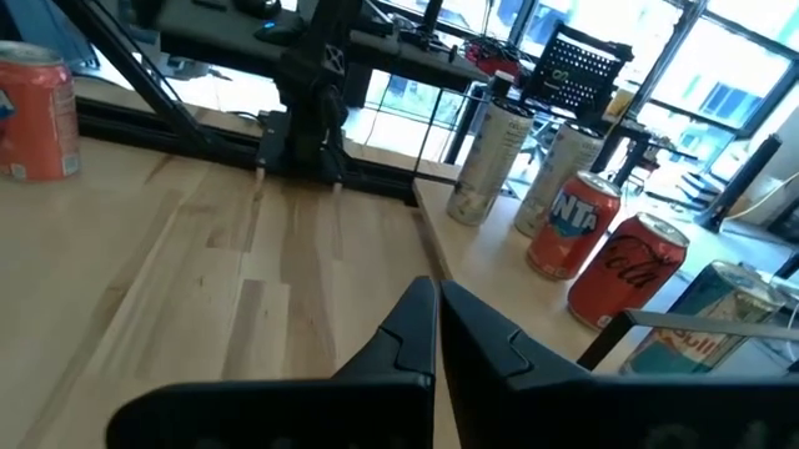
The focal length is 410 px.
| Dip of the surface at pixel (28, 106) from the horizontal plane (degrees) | 85 |
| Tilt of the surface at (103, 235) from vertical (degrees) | 90 |
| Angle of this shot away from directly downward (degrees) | 60 |
